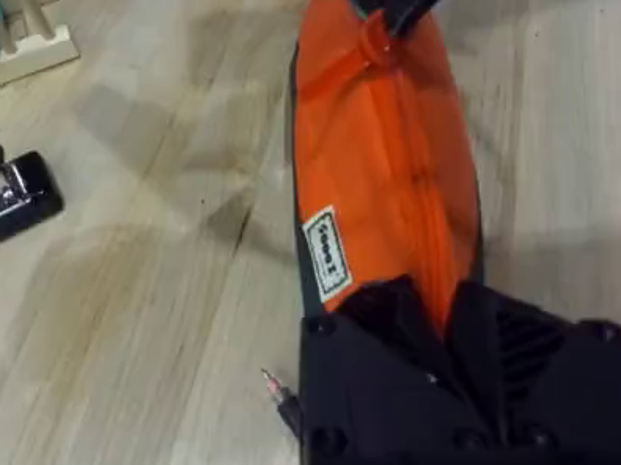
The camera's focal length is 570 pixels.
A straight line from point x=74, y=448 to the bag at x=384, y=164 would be 19 cm long.
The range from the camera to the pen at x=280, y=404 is 25 cm.
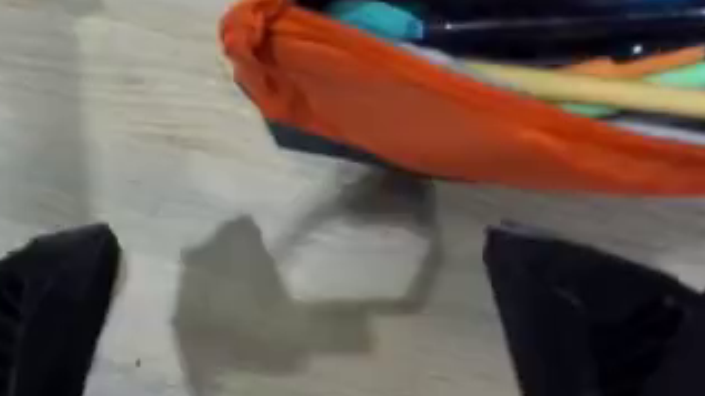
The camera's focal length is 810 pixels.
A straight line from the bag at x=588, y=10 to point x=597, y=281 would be 15 cm long.
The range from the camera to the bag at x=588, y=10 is 28 cm.
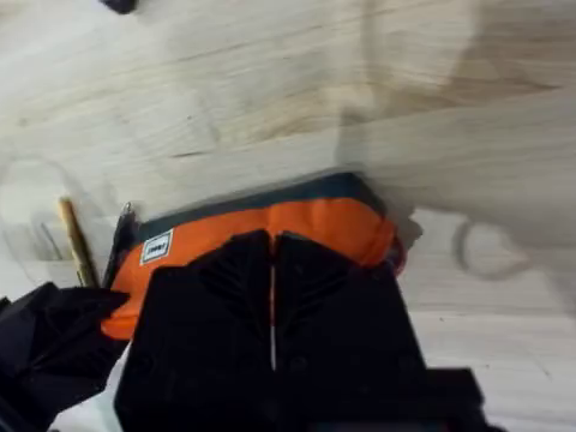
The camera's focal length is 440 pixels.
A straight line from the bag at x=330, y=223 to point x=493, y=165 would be 10 cm long.
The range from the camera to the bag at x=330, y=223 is 26 cm.
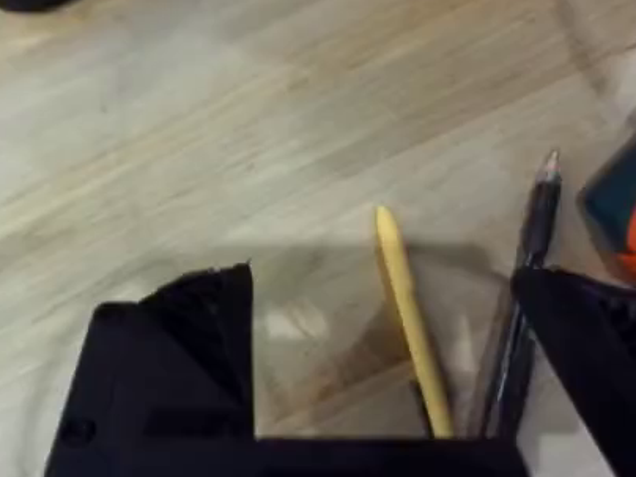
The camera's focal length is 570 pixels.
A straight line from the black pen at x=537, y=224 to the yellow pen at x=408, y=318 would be 7 cm long.
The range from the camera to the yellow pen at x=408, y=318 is 27 cm.
